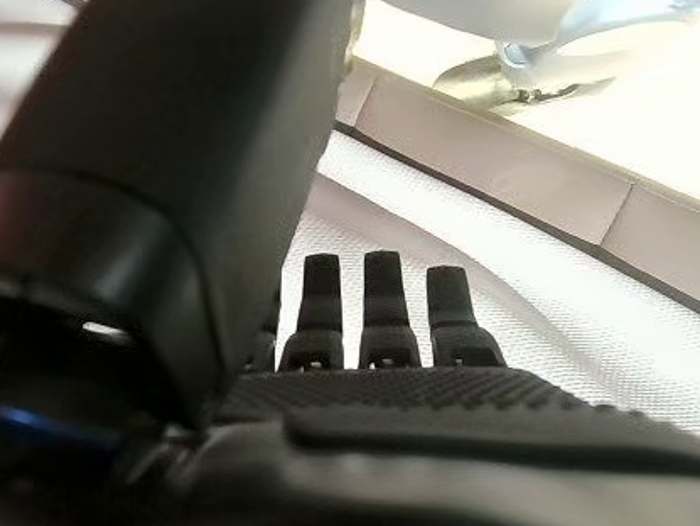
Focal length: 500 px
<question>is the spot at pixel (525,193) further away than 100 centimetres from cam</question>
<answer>no</answer>
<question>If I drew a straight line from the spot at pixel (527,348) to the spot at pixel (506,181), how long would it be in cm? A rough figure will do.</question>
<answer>21</answer>
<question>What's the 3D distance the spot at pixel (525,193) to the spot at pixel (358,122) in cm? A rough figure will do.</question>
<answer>20</answer>
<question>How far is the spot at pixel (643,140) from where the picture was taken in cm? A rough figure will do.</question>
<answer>56</answer>
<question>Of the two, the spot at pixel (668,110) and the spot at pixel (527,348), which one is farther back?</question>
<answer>spot at pixel (668,110)</answer>
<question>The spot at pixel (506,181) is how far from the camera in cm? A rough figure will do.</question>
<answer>53</answer>
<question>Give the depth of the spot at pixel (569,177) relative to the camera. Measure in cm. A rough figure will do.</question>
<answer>52</answer>
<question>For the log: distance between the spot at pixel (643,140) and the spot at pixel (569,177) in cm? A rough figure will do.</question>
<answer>11</answer>
